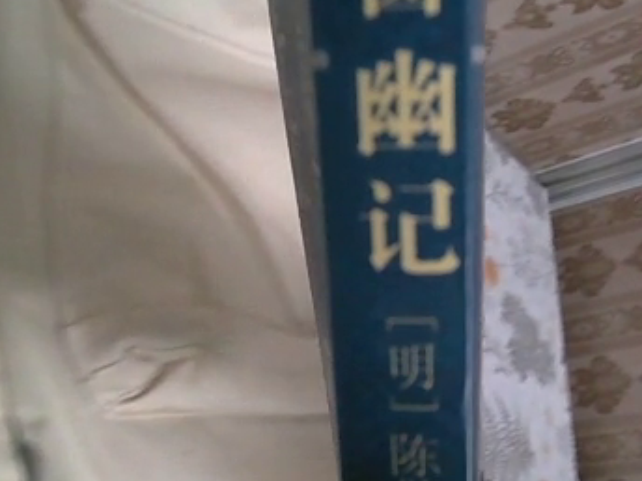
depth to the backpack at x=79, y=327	28 cm
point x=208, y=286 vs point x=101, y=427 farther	point x=208, y=286
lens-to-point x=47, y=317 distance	28 cm
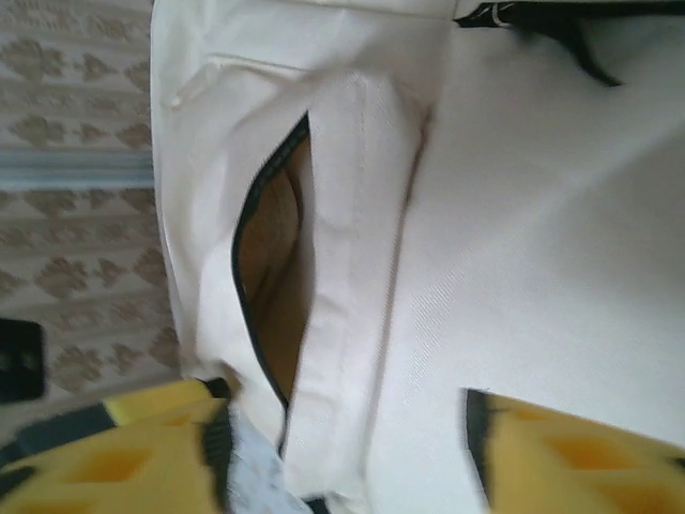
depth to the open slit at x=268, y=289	23 cm
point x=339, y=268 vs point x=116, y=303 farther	point x=116, y=303
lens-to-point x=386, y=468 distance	20 cm
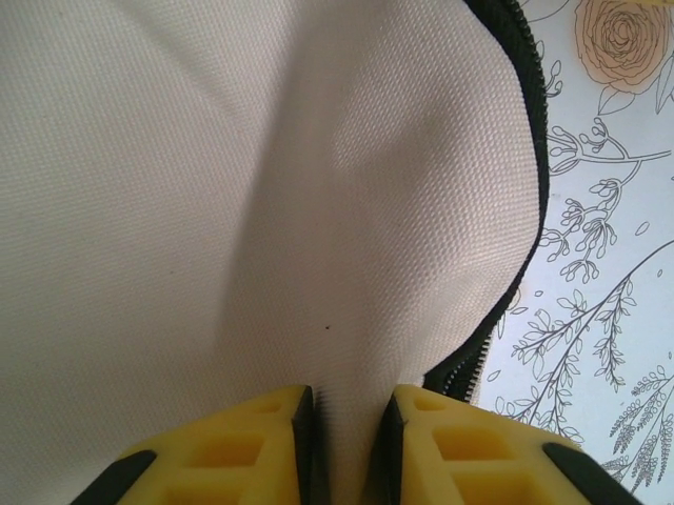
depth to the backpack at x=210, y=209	11 cm
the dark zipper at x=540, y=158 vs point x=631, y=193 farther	point x=631, y=193
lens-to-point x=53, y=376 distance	11 cm
